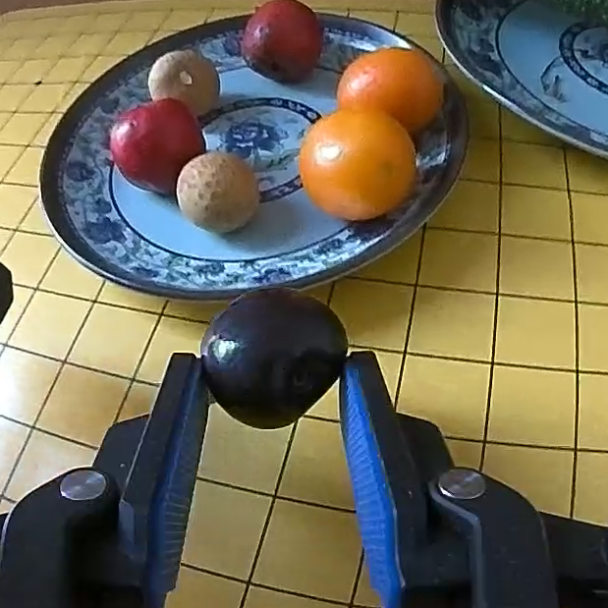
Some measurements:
- Assuming grippers parked at each side edge of the image and the closer one picks things up, will the left gripper pick up the yellow grid board at column 594, row 328?
- No.
- Of right or left, which half of the picture lacks the part of the yellow grid board at column 594, row 328?
- Left.
- Ignoring the half of the frame that the part of the blue-patterned plate at column 125, row 231 is missing from, which half remains to look at, left or right?
- Left.
- If you ran np.flipud on the photo, which side would the blue-patterned plate at column 125, row 231 appear on, left or right?
- Left.
